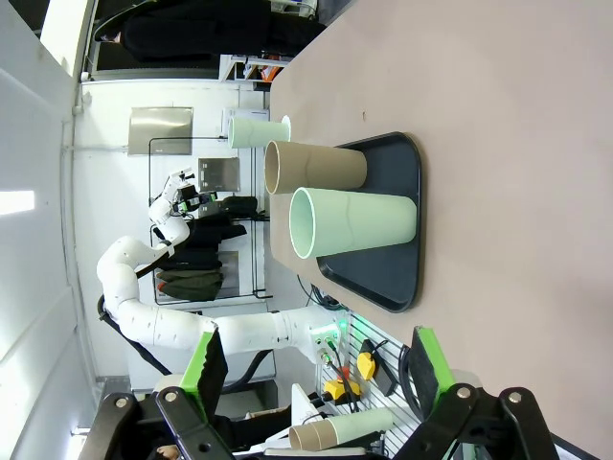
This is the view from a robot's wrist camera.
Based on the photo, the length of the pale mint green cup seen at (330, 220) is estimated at 169 millimetres.
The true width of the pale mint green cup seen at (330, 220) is 72 millimetres.
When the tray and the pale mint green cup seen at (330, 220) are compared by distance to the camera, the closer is the pale mint green cup.
